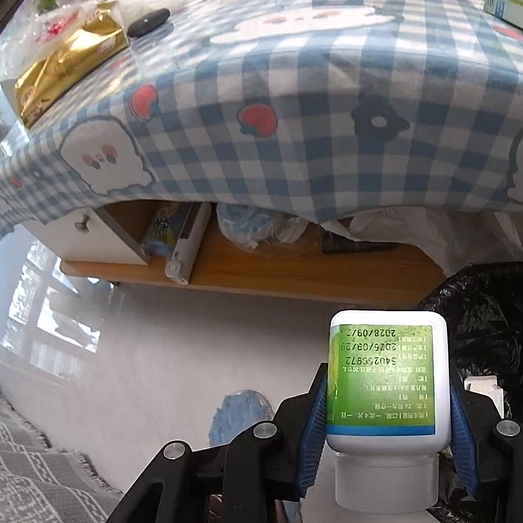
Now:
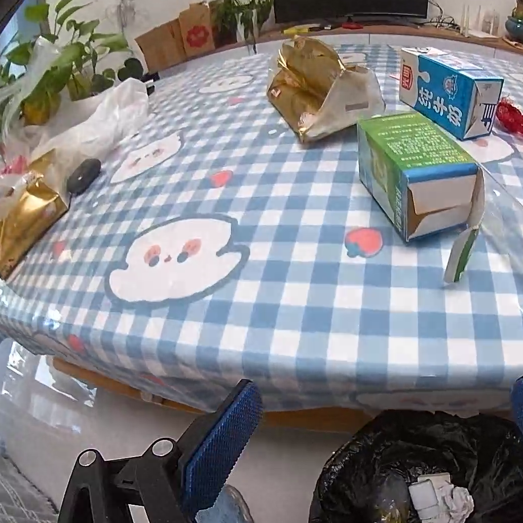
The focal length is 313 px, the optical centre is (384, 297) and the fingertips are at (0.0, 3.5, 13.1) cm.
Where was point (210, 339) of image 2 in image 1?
[380, 42]
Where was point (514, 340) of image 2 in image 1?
out of view
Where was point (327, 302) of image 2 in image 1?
[498, 46]
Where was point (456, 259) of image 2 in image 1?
out of view
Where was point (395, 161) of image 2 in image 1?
out of view
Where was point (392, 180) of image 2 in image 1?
out of view
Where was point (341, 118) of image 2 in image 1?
out of view
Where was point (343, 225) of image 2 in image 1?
[487, 23]
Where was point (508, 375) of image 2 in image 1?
out of view
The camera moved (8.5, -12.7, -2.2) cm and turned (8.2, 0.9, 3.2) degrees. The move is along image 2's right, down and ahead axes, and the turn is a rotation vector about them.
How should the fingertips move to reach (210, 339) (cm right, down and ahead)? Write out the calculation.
Same point in image 1: (380, 42)
Lens distortion: too large to triangulate
Estimated depth ≈ 15.0 cm
Right of the camera ≈ -9.5 cm
Down from the camera ≈ 2.3 cm
Offset = (right, down, depth) − fingertips = (-9.5, 2.3, 15.0) − (0.0, 3.5, 13.1) = (-9.5, -1.2, 1.9) cm
Is that point where the fingertips would close? no
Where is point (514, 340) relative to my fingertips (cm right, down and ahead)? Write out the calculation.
Same point in image 1: out of view, so can't triangulate
Estimated depth ≈ 15.7 cm
Right of the camera ≈ 7.0 cm
Down from the camera ≈ 2.3 cm
Offset = (right, down, depth) − fingertips = (7.0, 2.3, 15.7) − (0.0, 3.5, 13.1) = (7.0, -1.2, 2.6) cm
Is that point where the fingertips would close? no
